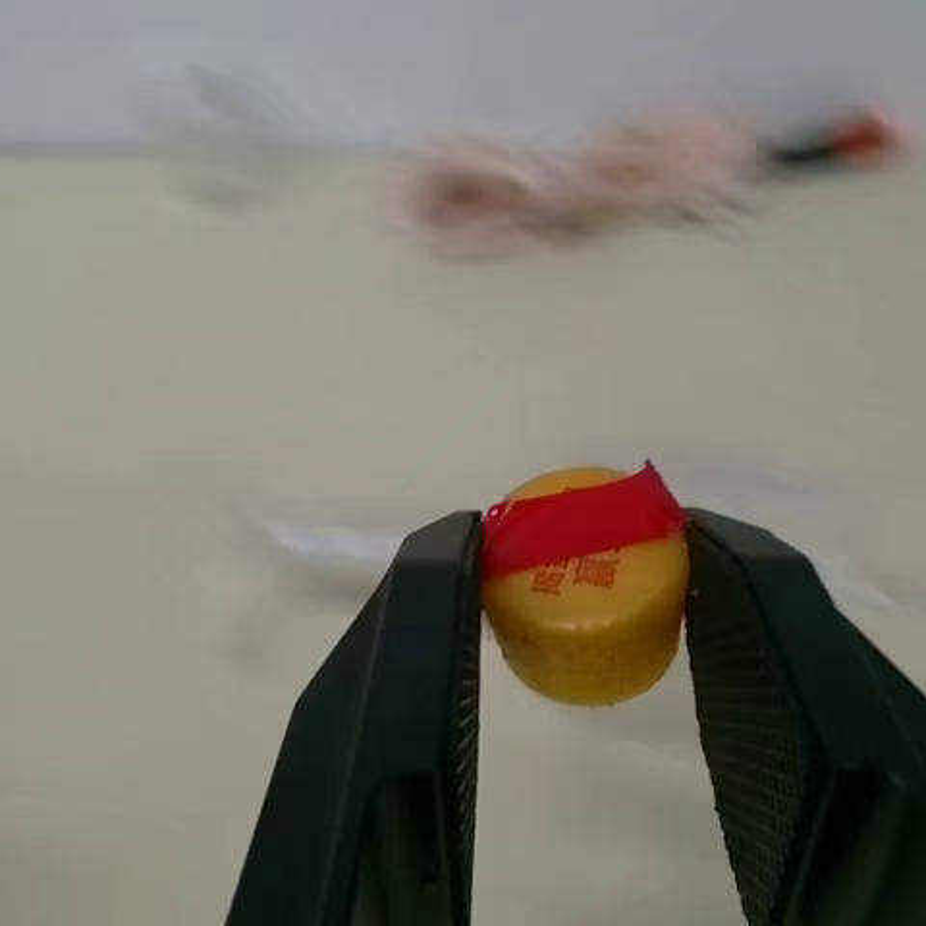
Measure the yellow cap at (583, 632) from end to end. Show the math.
Actual size ≈ 2.1 cm
Edge pixels: (504, 651), (682, 609)
Size in the image = √((682 - 504)² + (651 - 609)²) = 183 px
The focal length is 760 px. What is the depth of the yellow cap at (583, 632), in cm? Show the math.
Distance from the camera = focal length · actual size / size in the image = 760 · 2.1 / 183 = 8.7 cm
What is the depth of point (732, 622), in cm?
7.7
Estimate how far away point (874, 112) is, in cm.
49.3
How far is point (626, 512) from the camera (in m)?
0.091
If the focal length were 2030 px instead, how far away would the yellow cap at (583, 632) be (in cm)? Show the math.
Distance from the camera = focal length · actual size / size in the image = 2030 · 2.1 / 183 = 23.3 cm
